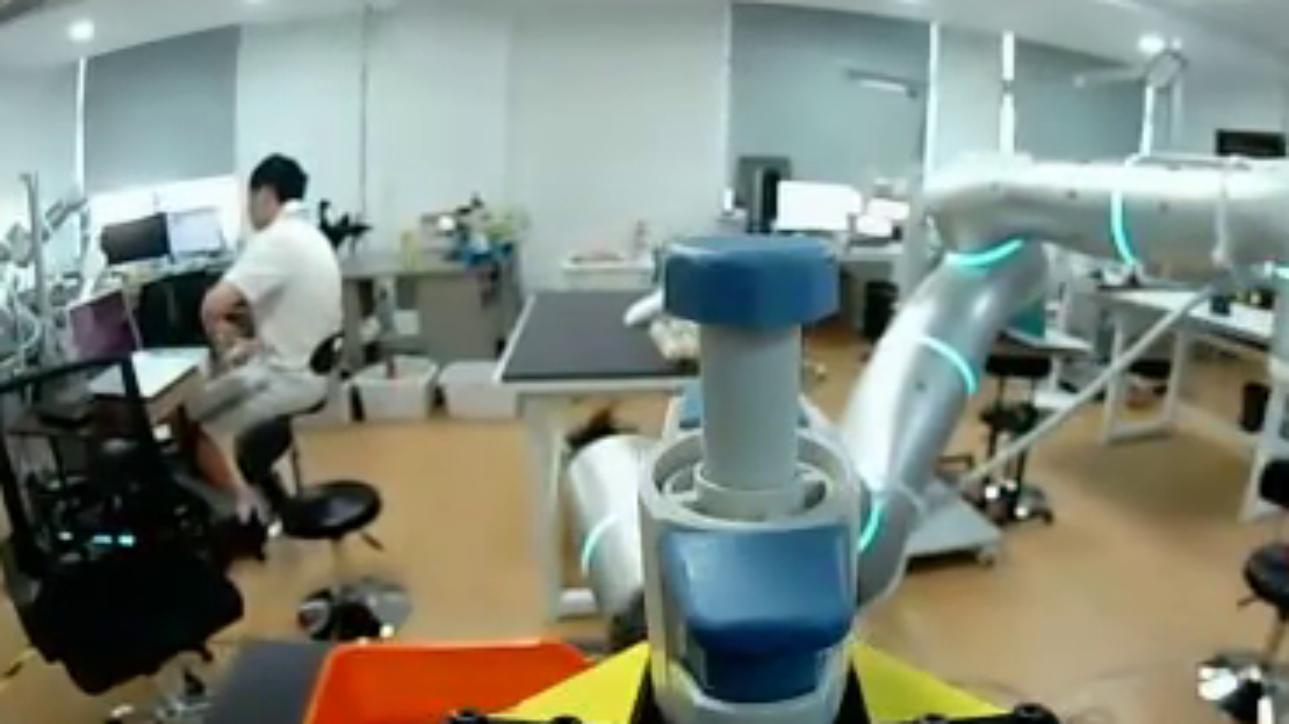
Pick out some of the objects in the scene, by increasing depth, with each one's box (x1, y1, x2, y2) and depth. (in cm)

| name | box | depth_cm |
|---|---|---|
| black stool | [237, 418, 404, 640] | 180.1 |
| black stool | [975, 345, 1056, 526] | 275.5 |
| white storage box | [355, 355, 435, 421] | 344.5 |
| white storage box | [439, 359, 516, 421] | 355.1 |
| computer monitor | [101, 212, 171, 265] | 399.2 |
| computer monitor | [164, 205, 226, 258] | 434.7 |
| computer monitor | [773, 178, 860, 233] | 531.5 |

